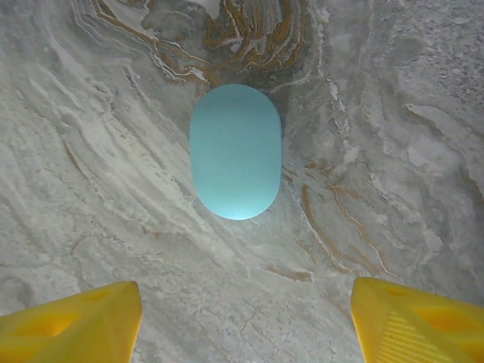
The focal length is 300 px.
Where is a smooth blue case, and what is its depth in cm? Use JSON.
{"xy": [235, 151], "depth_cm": 12.6}
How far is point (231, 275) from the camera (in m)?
0.17
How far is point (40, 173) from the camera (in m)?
0.17
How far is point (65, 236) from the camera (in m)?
0.18
